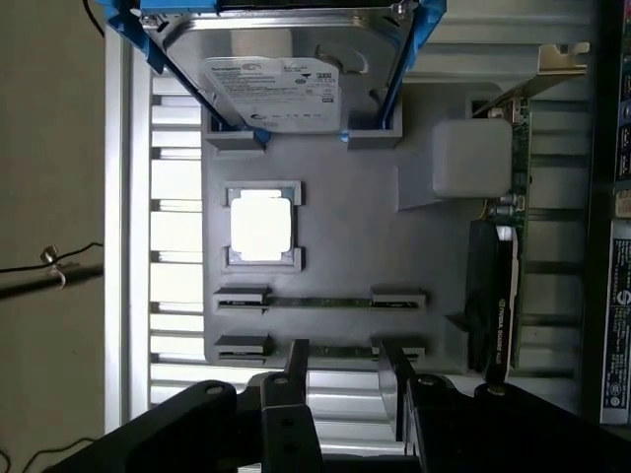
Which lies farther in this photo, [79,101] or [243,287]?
[79,101]

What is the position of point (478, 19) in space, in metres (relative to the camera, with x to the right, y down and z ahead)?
(0.120, -0.163, 0.281)

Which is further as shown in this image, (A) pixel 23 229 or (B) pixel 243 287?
(A) pixel 23 229

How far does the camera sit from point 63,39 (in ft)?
3.837

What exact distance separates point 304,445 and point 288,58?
143 millimetres

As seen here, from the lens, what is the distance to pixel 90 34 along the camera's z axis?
45.69 inches

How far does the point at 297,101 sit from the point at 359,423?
0.238 metres

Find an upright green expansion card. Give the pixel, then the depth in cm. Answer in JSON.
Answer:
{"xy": [509, 297], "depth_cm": 20.5}

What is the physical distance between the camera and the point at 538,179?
0.283 m

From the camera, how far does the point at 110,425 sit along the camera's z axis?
303mm

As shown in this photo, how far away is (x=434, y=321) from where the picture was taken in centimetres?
28.0

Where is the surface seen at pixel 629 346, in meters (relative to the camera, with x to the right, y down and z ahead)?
(0.219, 0.073, 0.267)

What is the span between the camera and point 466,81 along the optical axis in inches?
11.13

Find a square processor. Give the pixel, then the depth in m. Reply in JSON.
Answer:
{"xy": [262, 223], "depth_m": 0.270}

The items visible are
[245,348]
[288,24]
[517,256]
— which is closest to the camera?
[288,24]

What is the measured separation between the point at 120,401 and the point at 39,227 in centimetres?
116.0

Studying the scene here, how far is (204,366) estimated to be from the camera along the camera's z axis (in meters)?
0.302

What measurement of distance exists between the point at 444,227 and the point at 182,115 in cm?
21.1

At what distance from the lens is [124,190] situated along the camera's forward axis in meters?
0.300

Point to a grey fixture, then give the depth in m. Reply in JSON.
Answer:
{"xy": [356, 247], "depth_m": 0.281}
